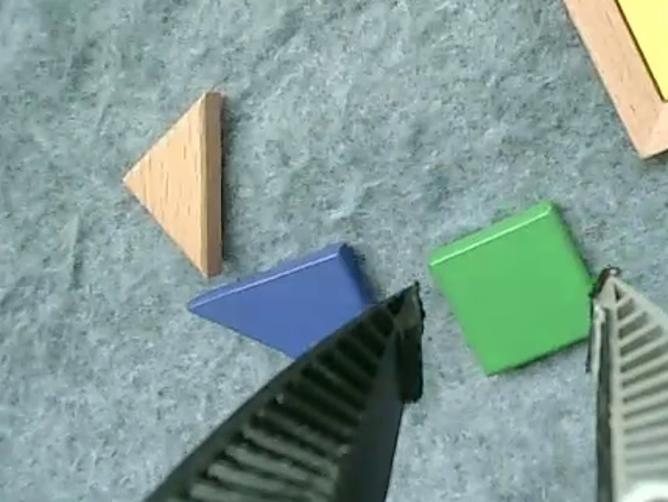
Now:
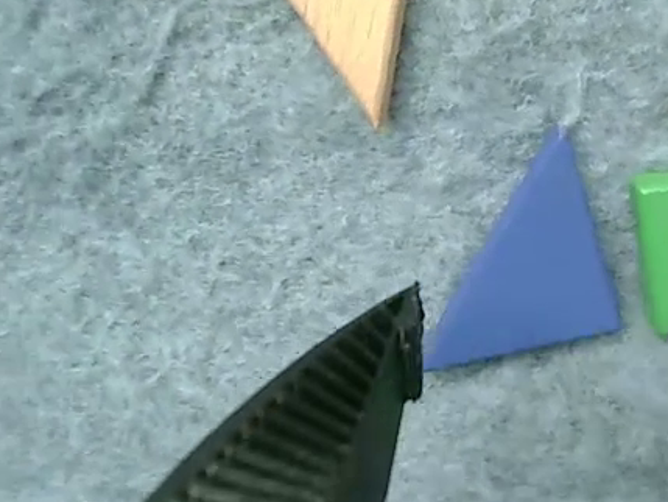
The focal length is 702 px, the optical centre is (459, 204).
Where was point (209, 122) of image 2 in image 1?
[119, 290]
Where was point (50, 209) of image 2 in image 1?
[34, 381]
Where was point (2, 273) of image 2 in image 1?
[13, 436]
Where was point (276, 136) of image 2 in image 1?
[169, 287]
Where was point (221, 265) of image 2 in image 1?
[160, 394]
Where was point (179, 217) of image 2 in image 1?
[121, 364]
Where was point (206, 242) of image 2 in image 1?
[144, 379]
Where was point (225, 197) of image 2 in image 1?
[148, 341]
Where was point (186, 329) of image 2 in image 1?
[149, 451]
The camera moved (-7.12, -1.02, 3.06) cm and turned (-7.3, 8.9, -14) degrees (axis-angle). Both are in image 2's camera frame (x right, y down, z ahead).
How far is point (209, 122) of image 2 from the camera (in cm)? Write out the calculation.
Same point in image 1: (119, 290)
Lens distortion: small
Corrected for the turn = (119, 290) rotated by (7.3, -8.9, 14) degrees = (-28, 98)
Disparity in x = -28 - 209 = -237 px
Pixels from centre = -28 - 459 = -487 px
Depth = (focal length · move right - pixels from centre · move ahead) / disparity = (702 · (-7.12) - (-487) · 3.06) / (-237) = (-4998.24 - (-1490.22)) / (-237) = -3508.02 / (-237) = 14.8 cm
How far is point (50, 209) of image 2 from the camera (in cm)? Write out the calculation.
Same point in image 1: (34, 381)
Lens distortion: small
Corrected for the turn = (34, 381) rotated by (7.3, -8.9, 14) degrees = (-147, 172)
Disparity in x = -147 - 50 = -197 px
Pixels from centre = -147 - 459 = -606 px
Depth = (focal length · move right - pixels from centre · move ahead) / disparity = (702 · (-7.12) - (-606) · 3.06) / (-197) = (-4998.24 - (-1854.36)) / (-197) = -3143.88 / (-197) = 16.0 cm
